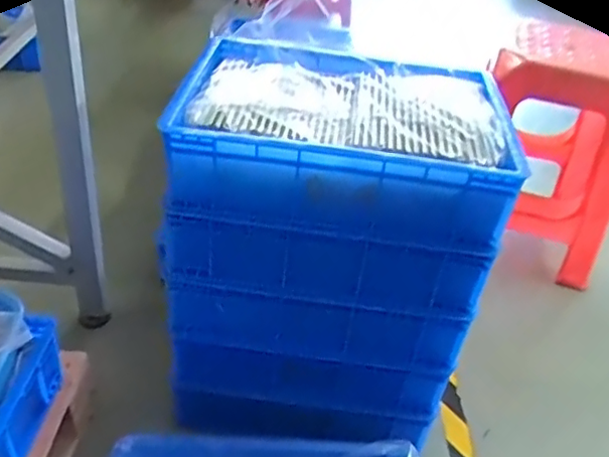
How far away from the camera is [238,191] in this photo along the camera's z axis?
2.368 feet

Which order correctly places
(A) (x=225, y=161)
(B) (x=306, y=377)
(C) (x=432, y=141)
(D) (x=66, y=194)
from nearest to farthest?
1. (A) (x=225, y=161)
2. (C) (x=432, y=141)
3. (B) (x=306, y=377)
4. (D) (x=66, y=194)

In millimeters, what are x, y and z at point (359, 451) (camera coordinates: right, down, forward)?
(79, 317, 871)

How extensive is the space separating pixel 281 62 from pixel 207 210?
291 millimetres

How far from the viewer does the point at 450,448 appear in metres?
1.015

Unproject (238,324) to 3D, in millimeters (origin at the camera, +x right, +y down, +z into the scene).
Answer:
(-91, 131, 835)

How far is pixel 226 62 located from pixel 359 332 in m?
0.436

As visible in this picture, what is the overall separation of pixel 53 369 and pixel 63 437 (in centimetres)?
10.6

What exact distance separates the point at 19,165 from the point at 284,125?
2.089 m

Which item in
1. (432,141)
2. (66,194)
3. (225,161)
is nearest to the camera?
(225,161)

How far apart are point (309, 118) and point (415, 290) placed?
26.1 centimetres

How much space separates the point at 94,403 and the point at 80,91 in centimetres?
50.2

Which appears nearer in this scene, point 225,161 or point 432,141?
point 225,161

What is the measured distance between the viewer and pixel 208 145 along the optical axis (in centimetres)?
68.8

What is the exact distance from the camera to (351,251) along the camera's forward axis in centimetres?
76.1

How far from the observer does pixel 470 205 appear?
71.3cm

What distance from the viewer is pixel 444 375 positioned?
2.875 feet

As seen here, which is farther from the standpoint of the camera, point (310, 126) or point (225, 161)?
point (310, 126)

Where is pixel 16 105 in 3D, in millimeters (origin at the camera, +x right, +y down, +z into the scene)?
(-1161, -497, 2469)

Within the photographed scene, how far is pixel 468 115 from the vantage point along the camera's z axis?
844 mm

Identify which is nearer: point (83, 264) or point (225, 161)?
point (225, 161)

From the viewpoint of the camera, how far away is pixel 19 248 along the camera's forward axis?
1073mm

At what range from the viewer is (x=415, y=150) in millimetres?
757
